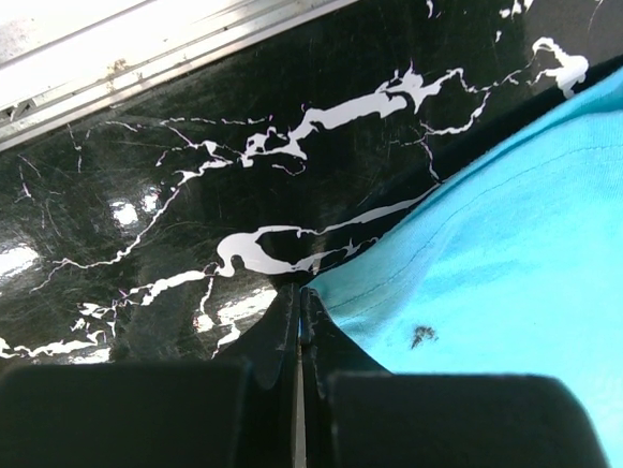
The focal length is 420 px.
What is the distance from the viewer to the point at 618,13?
11.4 cm

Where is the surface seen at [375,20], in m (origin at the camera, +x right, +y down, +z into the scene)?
(0.016, -0.055, 0.108)

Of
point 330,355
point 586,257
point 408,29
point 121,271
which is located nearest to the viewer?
point 330,355

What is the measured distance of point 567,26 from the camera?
0.114 m

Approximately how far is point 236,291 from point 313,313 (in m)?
0.043

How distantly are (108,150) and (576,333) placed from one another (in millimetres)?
207

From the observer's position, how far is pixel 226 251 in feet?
0.456

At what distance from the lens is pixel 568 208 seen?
0.152 metres

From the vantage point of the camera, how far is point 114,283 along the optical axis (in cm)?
14.1

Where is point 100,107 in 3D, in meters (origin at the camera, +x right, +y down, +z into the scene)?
(-0.057, -0.034, 0.112)

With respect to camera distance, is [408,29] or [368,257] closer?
[408,29]

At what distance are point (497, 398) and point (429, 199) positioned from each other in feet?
0.357

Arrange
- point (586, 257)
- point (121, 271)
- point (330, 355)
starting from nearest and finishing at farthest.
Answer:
point (330, 355), point (121, 271), point (586, 257)

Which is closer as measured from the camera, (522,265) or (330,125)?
(330,125)

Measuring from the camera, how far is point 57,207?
125 millimetres

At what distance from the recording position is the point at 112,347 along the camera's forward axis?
156 millimetres

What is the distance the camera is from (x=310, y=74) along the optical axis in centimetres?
11.3

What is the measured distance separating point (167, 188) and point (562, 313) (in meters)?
0.172

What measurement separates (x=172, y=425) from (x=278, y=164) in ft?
0.331

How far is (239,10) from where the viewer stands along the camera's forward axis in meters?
0.120

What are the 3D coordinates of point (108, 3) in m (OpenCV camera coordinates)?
(-0.064, -0.072, 0.131)

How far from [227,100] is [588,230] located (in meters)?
0.138

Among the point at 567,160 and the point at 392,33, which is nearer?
the point at 392,33
